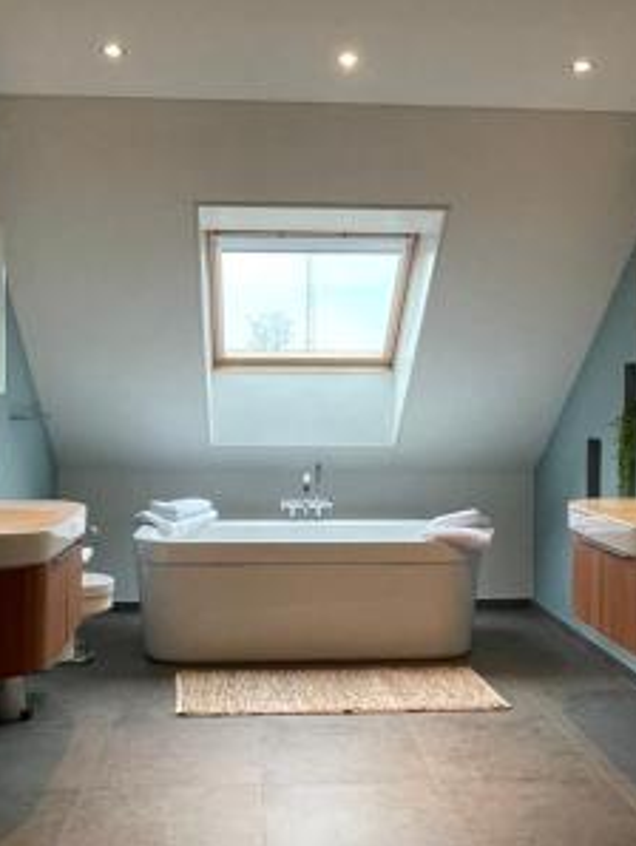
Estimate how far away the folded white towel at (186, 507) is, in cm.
557.8
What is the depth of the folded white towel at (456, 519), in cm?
552.0
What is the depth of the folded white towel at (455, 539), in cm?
534.4
